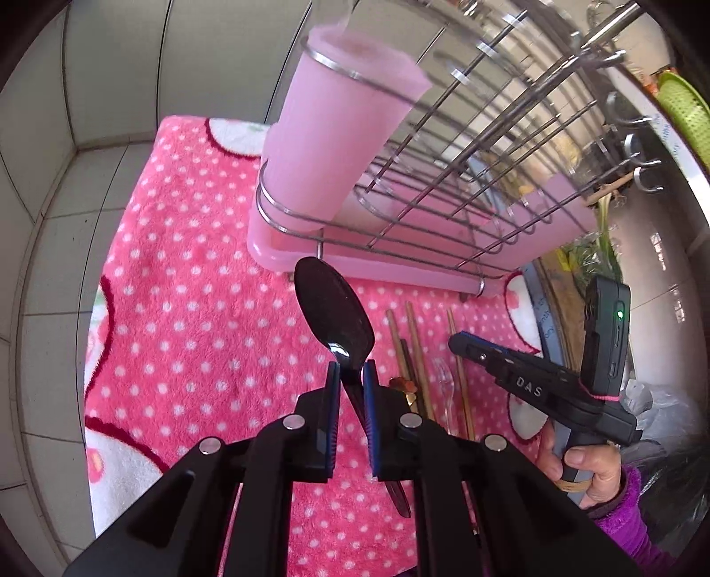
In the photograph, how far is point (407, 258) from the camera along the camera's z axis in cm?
21.9

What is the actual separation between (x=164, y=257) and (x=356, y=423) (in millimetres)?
191

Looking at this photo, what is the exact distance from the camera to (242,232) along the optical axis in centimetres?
20.4

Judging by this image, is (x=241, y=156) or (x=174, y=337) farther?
(x=241, y=156)

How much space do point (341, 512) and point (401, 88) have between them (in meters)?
0.254

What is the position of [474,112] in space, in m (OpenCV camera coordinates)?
(0.501, -0.777, 0.850)

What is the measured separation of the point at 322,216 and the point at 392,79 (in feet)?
0.332

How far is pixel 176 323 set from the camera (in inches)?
6.27

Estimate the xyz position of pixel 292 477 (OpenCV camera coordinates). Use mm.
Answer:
(-17, 49, 63)

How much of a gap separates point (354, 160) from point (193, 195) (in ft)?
0.496

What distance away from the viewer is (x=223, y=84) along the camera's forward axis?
22.68 inches

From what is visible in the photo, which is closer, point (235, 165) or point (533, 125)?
point (235, 165)

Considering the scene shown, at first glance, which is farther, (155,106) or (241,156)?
(155,106)

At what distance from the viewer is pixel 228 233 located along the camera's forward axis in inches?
7.81

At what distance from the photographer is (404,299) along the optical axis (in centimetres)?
25.4

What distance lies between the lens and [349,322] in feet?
0.445

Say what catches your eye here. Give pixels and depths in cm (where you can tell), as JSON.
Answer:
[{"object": "pink utensil cup", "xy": [337, 133], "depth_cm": 10.7}, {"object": "black spoon", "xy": [334, 313], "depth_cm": 13.8}, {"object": "wire dish rack", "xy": [464, 147]}, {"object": "green basket", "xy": [677, 102]}, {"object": "clear plastic utensil", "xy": [446, 386]}]

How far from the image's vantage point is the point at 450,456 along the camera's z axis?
0.061 metres
